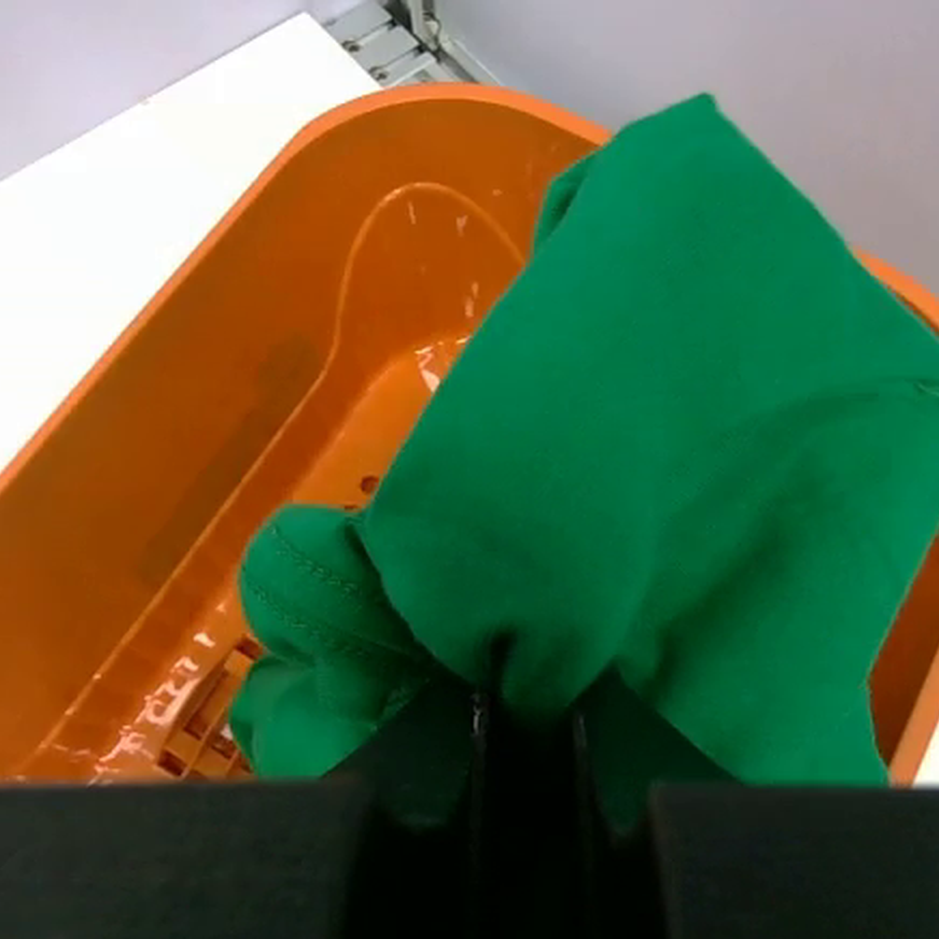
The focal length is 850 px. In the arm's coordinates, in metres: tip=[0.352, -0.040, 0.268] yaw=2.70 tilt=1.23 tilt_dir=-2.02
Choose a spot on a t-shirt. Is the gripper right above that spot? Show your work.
T-shirt: pixel (685, 388)
Going straight down, the gripper lands at: (532, 635)
Gap right in the picture ~ 0.023 m
Gap up in the picture ~ 0.026 m
Picture right, in the arm's axes = (cos(yaw), sin(yaw)) = (cos(2.70), sin(2.70)) = (-0.904, 0.427)
Picture up, in the arm's axes = (-sin(yaw), cos(yaw)) = (-0.427, -0.904)
Move = gap right * picture right + gap up * picture up = 0.023 * (-0.904, 0.427) + 0.026 * (-0.427, -0.904) = (-0.032, -0.014) m
New position = tip + move = (0.352, -0.040) + (-0.032, -0.014) = (0.320, -0.054) m
Distance to move = sqrt((-0.032)**2 + (-0.014)**2) = 0.035 m
Lined up (within 0.02 m)? 0.035 >= 0.02, so no
